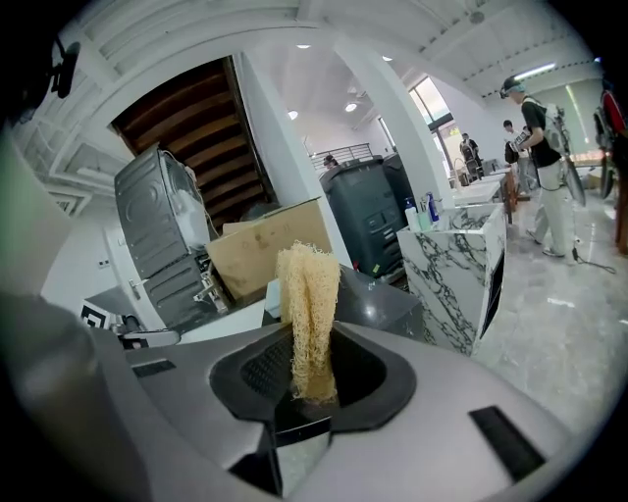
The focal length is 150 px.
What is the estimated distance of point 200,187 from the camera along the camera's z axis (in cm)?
169.9

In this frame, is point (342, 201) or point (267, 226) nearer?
point (267, 226)

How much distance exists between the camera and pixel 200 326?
466mm

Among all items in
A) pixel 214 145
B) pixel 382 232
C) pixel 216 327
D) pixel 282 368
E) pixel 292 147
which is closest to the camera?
pixel 282 368

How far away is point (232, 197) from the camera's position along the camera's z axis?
217.5 cm

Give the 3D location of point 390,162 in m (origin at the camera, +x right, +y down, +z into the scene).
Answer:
(0.678, -0.792, 1.153)

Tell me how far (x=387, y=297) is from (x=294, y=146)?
952mm

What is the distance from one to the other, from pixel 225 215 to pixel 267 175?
3.316ft

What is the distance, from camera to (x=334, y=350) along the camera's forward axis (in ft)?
0.31

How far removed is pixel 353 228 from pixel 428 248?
573mm

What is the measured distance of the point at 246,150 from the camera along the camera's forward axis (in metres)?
1.70

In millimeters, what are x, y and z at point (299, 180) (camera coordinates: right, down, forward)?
(-102, -438, 897)

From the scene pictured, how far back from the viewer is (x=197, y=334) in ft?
1.51

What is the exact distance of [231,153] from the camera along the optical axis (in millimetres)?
1577

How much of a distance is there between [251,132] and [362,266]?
2.09m

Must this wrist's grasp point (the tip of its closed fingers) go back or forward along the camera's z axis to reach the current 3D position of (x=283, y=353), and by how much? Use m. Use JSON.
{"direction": "back", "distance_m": 0.023}

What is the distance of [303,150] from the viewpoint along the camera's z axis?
2.695 feet

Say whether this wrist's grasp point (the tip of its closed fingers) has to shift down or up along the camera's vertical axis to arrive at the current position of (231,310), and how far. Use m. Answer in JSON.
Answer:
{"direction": "down", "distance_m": 0.192}

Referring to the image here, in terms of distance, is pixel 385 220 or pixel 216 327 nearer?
pixel 216 327

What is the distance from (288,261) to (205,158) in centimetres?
219.8

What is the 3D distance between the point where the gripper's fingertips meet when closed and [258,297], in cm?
50.5

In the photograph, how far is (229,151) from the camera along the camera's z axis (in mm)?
1524

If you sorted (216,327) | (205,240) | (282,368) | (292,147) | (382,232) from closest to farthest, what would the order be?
1. (282,368)
2. (216,327)
3. (292,147)
4. (205,240)
5. (382,232)

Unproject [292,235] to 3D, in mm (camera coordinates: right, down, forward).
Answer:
(-97, -56, 620)

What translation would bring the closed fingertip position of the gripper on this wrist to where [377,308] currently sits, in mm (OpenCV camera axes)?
(114, 51, 130)

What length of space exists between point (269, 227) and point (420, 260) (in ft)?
2.46

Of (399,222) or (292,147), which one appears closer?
(292,147)
